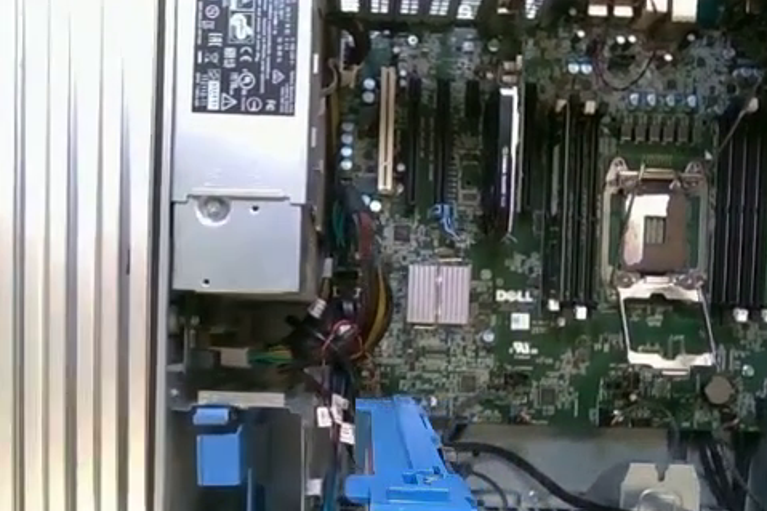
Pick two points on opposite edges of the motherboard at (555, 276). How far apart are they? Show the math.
Physical size ~ 29.2 cm
Edges: (550, 423), (565, 23)
Apparent size = sqrt((565 - 550)**2 + (423 - 23)**2) = 400 px
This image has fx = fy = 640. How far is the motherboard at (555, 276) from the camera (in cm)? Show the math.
Depth = focal length * physical size / apparent size = 640 * 29.2 / 400 = 46.7 cm
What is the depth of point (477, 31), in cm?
46.0
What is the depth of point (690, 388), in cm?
47.0
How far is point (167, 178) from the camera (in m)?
0.312
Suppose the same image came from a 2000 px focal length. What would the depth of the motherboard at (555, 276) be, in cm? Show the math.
Depth = focal length * physical size / apparent size = 2000 * 29.2 / 400 = 146.0 cm
